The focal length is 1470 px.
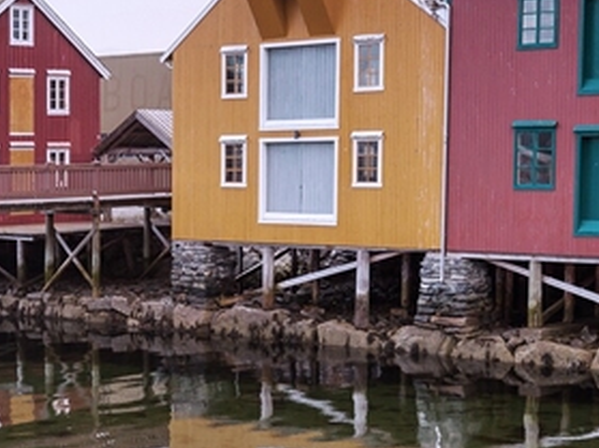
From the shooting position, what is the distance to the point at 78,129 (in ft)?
133

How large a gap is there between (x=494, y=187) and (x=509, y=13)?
3.26 m

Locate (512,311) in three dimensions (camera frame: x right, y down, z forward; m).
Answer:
(4.16, 1.75, 29.99)

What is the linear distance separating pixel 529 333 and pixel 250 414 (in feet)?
21.7

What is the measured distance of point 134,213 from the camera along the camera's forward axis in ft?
131

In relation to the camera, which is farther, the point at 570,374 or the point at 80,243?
the point at 80,243

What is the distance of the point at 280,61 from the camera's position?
3126 centimetres

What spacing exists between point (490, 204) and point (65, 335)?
10.2 m

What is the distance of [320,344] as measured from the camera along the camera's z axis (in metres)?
30.2

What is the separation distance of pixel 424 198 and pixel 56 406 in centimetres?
888

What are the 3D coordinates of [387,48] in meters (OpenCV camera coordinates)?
(1.71, -3.50, 29.72)

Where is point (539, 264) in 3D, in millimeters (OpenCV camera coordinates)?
(4428, 764, 28243)

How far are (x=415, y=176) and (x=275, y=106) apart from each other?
145 inches

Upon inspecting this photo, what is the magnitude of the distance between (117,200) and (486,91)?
1068 cm

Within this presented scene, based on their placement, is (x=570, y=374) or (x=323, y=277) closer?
(x=570, y=374)

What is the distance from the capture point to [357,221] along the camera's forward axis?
30.4m

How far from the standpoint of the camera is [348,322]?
3056 centimetres

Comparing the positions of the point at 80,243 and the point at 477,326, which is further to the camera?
the point at 80,243

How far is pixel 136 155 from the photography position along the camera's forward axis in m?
40.6

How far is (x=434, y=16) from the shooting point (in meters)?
29.0

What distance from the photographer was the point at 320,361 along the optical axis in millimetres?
28870
